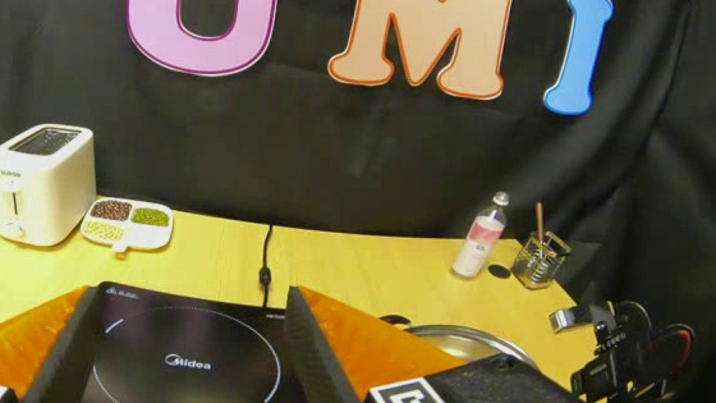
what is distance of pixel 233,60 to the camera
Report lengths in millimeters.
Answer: 601 millimeters
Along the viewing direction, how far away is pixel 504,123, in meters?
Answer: 0.781 meters
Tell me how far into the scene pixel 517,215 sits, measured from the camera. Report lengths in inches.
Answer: 36.1 inches
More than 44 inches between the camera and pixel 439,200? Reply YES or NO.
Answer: NO
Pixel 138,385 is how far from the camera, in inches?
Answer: 12.3 inches
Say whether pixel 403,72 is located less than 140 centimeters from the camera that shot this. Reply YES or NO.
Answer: YES
